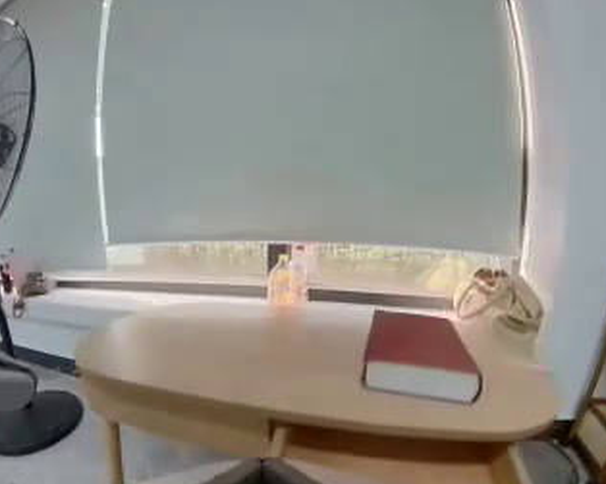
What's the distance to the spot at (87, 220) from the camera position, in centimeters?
It's about 120.0 cm away.
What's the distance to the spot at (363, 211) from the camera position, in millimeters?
It's roughly 1028 mm from the lens.
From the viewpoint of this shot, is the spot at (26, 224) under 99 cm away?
No.
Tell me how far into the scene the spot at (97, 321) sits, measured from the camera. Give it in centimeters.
Around 99.2 cm.
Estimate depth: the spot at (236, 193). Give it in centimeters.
Roughly 109.0 cm from the viewpoint.
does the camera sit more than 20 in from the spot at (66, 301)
Yes.
